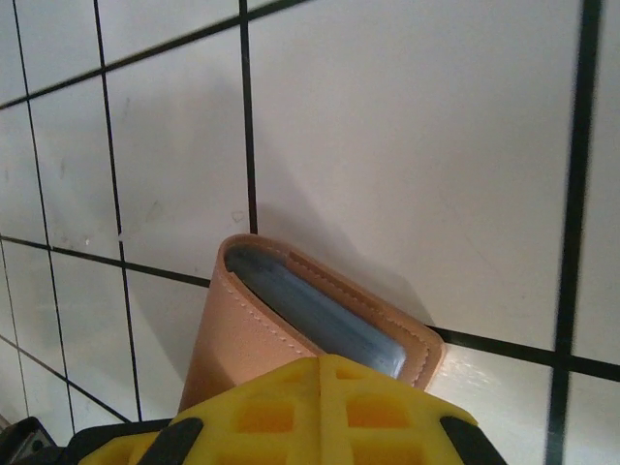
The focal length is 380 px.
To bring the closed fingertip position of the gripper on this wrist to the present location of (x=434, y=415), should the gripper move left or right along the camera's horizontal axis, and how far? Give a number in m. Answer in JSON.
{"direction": "right", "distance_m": 0.019}

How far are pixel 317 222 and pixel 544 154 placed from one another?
6.7cm

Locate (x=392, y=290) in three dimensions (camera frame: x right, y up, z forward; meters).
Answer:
(0.025, -0.016, 0.114)

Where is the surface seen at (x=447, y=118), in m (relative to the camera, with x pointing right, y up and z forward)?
(0.035, 0.030, 0.098)

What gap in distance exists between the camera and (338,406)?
67 mm

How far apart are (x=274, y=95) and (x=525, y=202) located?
0.277 feet

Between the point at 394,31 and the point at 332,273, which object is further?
the point at 332,273

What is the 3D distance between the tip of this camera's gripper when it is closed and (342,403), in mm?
25

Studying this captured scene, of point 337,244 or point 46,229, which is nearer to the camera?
point 337,244

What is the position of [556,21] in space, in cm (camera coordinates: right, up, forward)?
(5.3, 4.6, 8.2)

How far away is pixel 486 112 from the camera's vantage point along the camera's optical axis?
92mm

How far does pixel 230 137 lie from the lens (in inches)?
5.70

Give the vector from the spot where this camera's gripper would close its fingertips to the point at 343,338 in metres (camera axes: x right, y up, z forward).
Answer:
(0.008, 0.004, 0.023)

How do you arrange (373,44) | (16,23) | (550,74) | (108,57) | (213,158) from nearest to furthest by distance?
(550,74) < (373,44) < (213,158) < (108,57) < (16,23)

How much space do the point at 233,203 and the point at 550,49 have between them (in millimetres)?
109

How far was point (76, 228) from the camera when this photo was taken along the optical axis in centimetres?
23.4

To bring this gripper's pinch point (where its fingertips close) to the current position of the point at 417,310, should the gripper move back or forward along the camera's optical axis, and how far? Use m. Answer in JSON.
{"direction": "forward", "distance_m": 0.017}

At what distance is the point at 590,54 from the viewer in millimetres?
79

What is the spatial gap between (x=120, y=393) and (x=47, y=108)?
181mm

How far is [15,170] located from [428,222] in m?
0.307

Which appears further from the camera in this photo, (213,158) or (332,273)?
(213,158)

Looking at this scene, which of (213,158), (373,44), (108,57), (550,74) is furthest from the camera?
(108,57)

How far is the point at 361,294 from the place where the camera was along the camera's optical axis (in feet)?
0.385

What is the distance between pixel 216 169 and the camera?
0.152 metres

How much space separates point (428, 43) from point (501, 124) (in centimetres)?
2.8

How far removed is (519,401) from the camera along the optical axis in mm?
97

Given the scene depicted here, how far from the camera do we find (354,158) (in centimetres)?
11.5
